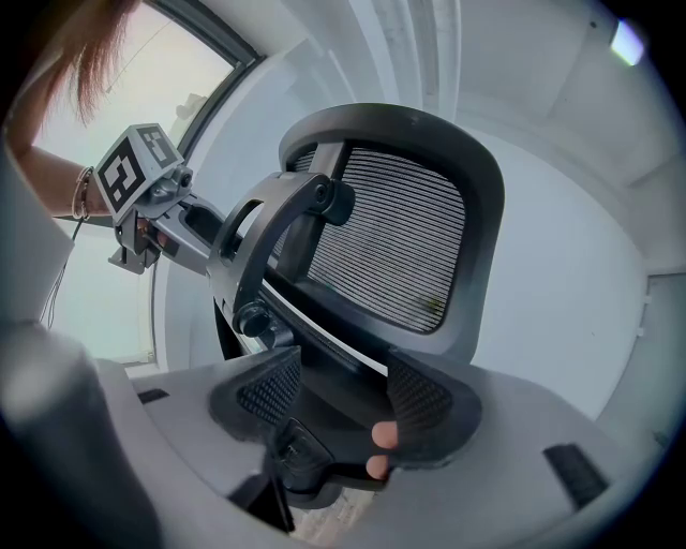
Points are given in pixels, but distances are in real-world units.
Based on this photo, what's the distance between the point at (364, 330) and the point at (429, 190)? 11.6cm
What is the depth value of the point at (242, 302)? 9.9cm
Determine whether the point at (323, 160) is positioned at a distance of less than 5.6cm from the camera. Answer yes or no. no
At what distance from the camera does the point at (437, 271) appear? 11.1cm
